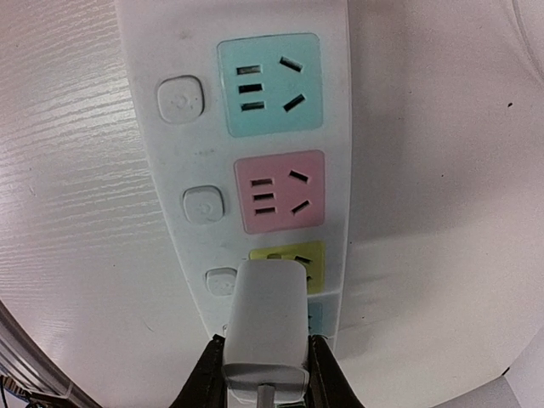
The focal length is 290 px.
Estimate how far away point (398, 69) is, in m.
0.119
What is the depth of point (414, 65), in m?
0.118
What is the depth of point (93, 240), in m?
0.152
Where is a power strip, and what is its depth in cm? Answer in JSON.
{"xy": [240, 85], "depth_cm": 9.1}
